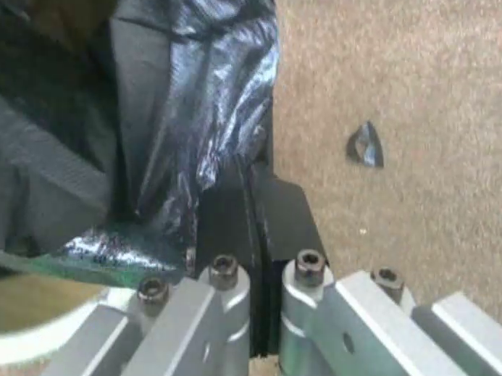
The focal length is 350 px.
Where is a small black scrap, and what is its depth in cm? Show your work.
Location: (364, 149)
Edge pixels: (347, 144), (380, 144)
Size in the image = 380 - 347 = 33 px
Physical size ≈ 3.9 cm
Distance from the camera = focal length * physical size / size in the image = 350 * 3.9 / 33 = 41.4 cm
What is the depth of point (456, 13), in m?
0.46
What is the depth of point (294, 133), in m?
0.46
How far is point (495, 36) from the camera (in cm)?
43.9
